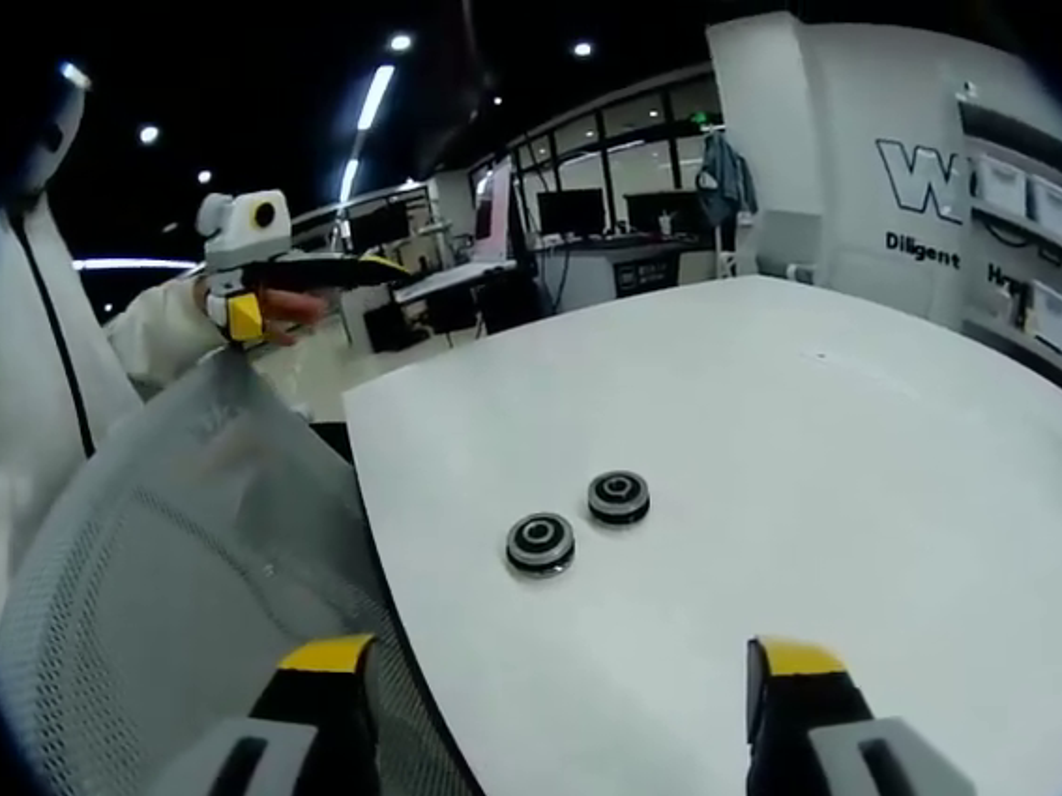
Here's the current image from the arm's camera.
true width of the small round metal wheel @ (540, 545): 4.1 cm
